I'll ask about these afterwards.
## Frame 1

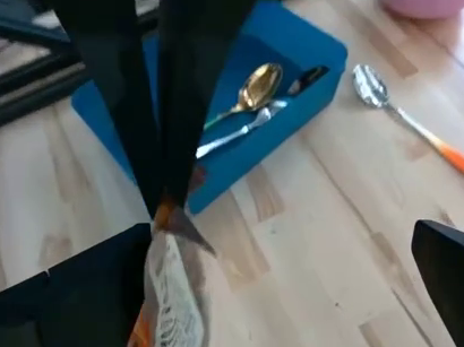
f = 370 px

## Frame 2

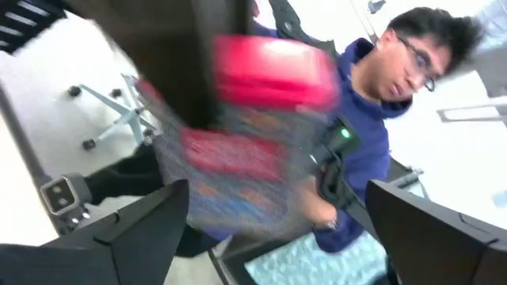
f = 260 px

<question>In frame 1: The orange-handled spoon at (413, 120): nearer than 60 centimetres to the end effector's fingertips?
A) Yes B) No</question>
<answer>A) Yes</answer>
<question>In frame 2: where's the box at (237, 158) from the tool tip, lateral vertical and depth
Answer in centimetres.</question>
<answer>Left 1.7 centimetres, up 1.6 centimetres and back 0.4 centimetres.</answer>
